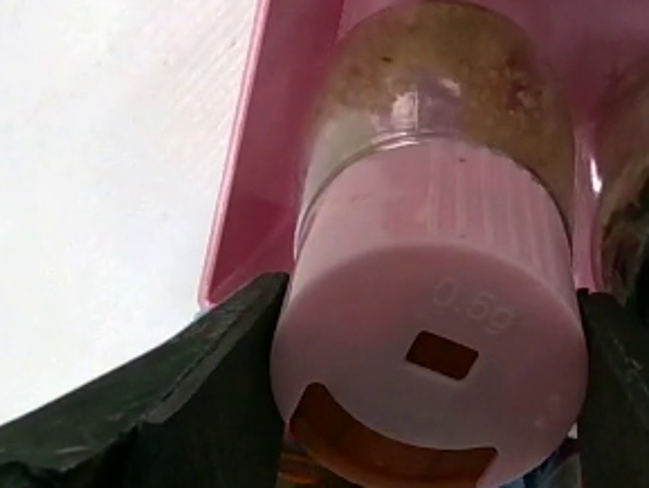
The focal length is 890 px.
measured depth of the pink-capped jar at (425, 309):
121 mm
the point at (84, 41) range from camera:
287 mm
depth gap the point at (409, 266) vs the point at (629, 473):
26 mm
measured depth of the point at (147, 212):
302 mm
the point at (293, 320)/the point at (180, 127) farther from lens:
the point at (180, 127)
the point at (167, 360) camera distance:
110 mm
